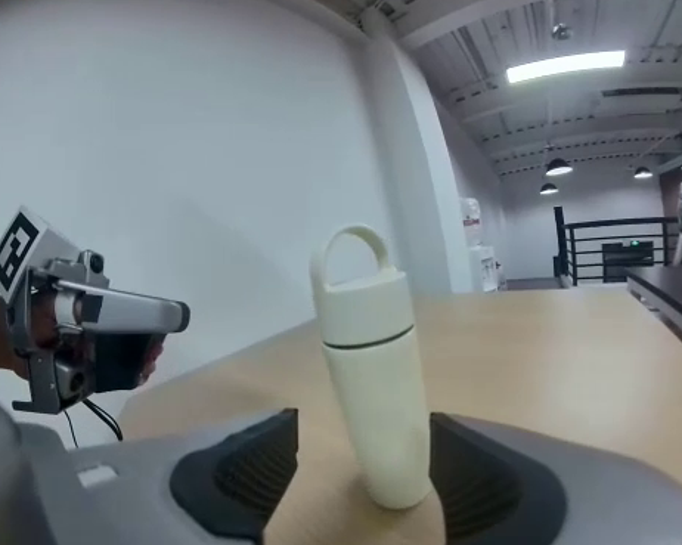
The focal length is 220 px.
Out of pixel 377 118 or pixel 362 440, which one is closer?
pixel 362 440

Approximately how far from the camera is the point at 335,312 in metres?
0.117

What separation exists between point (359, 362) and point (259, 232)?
2.410ft

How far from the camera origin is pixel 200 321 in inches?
23.69

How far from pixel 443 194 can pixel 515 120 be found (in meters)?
3.576

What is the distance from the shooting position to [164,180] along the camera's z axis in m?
0.563

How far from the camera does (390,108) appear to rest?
50.52 inches

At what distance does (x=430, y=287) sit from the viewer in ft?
4.409

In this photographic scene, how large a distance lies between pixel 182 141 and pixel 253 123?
0.914 feet

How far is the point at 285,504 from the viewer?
140 mm

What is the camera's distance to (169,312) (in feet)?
0.539

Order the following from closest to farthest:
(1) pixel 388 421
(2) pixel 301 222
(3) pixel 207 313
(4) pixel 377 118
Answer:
1. (1) pixel 388 421
2. (3) pixel 207 313
3. (2) pixel 301 222
4. (4) pixel 377 118

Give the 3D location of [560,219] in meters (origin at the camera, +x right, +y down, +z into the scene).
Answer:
(3.453, -0.988, 2.659)

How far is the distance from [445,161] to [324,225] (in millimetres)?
1102

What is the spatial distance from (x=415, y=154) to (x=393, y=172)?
17.7 cm

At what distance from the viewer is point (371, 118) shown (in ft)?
4.268

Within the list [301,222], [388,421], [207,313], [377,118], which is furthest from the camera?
[377,118]

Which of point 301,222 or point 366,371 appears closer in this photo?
point 366,371

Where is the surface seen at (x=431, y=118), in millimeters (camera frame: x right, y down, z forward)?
(621, -1119, 1403)

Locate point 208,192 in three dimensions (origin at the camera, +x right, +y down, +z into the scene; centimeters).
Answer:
(-41.5, -25.9, 65.5)

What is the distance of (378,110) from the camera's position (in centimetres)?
133.6

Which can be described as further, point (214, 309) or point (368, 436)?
point (214, 309)

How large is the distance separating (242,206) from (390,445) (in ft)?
2.586
